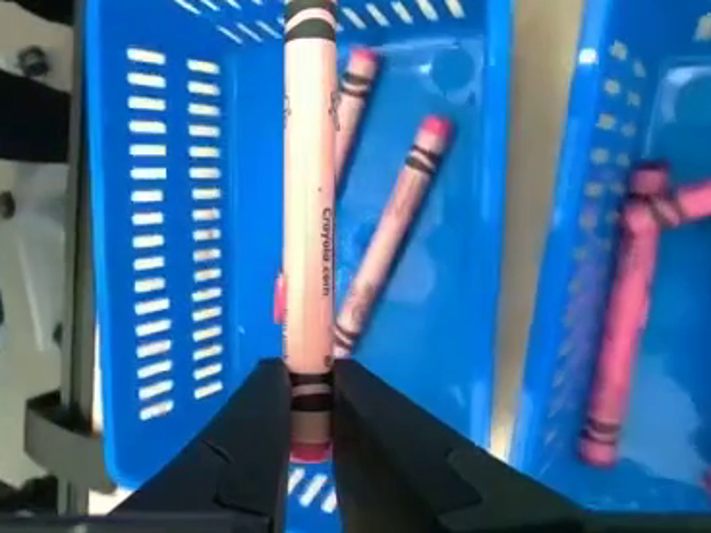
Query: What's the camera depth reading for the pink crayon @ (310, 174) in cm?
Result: Roughly 10.1 centimetres
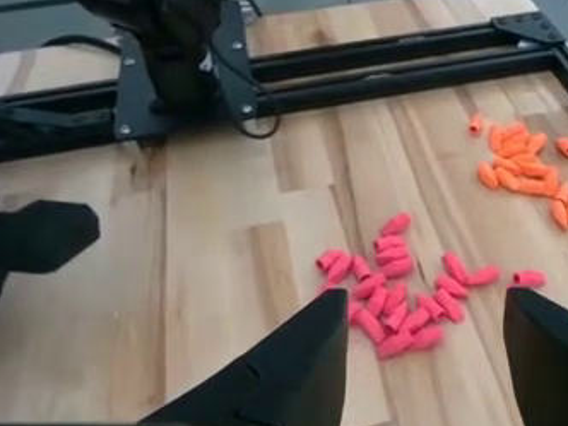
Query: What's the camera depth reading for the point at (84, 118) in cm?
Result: Roughly 53.0 centimetres
